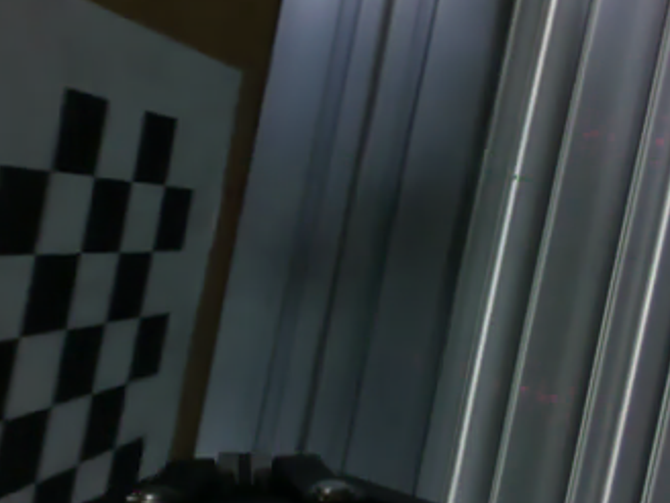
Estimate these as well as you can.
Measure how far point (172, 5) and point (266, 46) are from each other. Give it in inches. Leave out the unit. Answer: 4.2
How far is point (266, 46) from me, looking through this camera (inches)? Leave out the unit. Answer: 18.5
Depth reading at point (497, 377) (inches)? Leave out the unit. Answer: 19.6
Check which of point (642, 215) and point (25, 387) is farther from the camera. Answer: point (642, 215)
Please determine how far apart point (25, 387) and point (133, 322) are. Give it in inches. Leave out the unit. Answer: 3.0
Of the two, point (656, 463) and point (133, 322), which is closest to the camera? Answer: point (133, 322)
